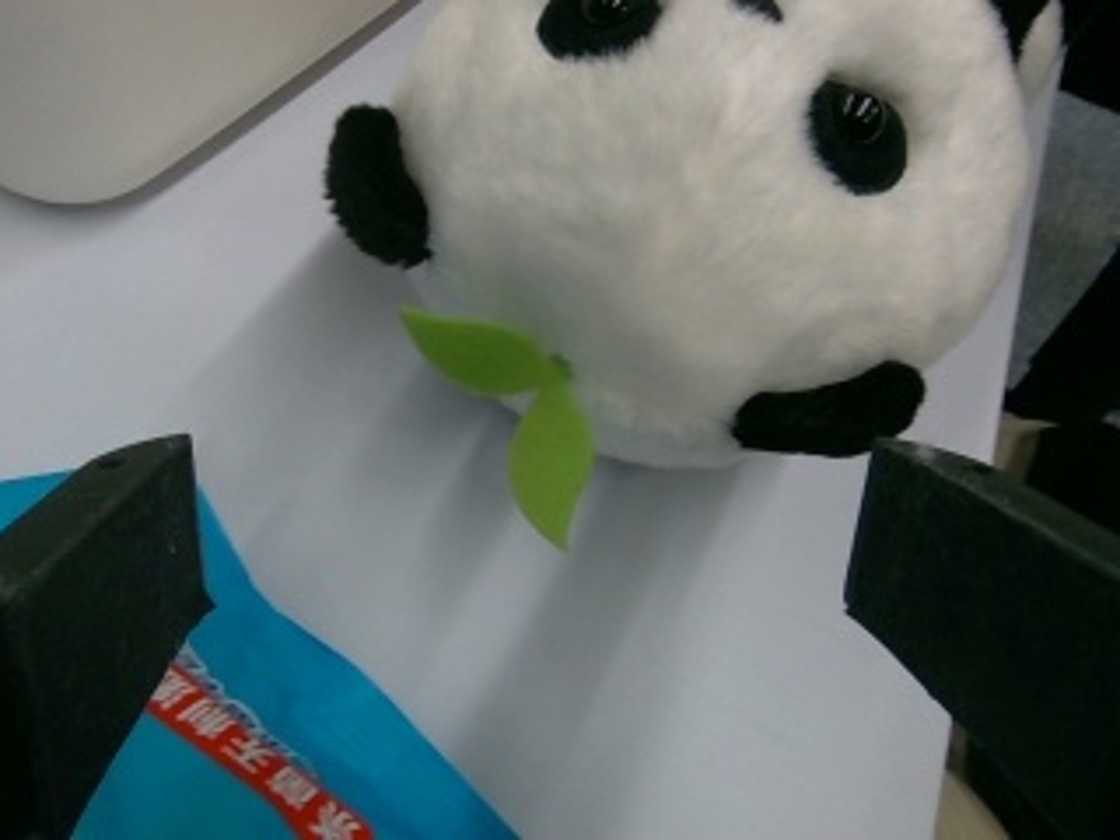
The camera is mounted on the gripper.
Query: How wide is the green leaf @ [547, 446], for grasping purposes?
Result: 0.6 in
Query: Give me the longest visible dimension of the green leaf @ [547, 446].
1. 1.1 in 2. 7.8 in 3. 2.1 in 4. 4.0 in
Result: 1. 1.1 in
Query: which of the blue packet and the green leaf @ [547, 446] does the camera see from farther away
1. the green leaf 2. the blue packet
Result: 1. the green leaf
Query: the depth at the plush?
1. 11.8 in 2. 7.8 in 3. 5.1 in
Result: 3. 5.1 in
